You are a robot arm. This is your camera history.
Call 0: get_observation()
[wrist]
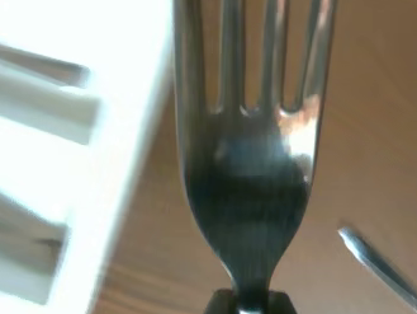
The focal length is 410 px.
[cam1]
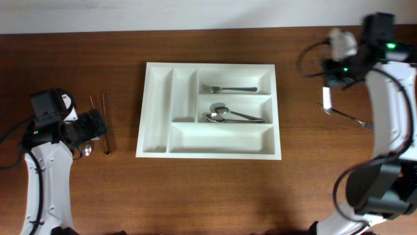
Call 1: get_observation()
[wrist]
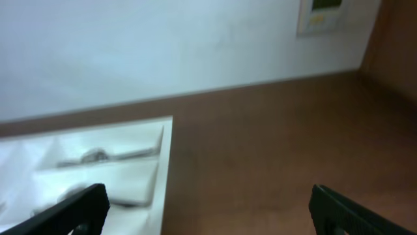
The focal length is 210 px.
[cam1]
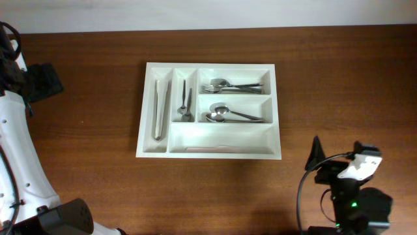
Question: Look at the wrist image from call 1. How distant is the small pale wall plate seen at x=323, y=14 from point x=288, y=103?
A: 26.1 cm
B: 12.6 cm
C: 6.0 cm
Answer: A: 26.1 cm

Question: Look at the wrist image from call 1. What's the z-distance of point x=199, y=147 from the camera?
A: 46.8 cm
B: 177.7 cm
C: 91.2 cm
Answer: A: 46.8 cm

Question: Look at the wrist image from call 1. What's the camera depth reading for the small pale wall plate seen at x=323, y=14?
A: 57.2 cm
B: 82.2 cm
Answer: A: 57.2 cm

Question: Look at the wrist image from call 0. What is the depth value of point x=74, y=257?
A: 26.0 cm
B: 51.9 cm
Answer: A: 26.0 cm

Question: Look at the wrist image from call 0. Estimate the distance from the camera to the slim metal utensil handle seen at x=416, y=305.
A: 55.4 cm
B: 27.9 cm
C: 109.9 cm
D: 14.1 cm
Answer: B: 27.9 cm

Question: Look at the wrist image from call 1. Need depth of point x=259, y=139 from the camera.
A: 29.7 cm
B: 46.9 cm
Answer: B: 46.9 cm

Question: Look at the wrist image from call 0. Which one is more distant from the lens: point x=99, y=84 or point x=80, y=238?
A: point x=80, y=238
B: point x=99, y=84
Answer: B: point x=99, y=84

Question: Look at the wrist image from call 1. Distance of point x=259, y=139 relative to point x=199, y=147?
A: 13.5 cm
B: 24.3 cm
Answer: A: 13.5 cm

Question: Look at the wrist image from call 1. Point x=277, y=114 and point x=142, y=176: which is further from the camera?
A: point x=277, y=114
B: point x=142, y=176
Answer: A: point x=277, y=114

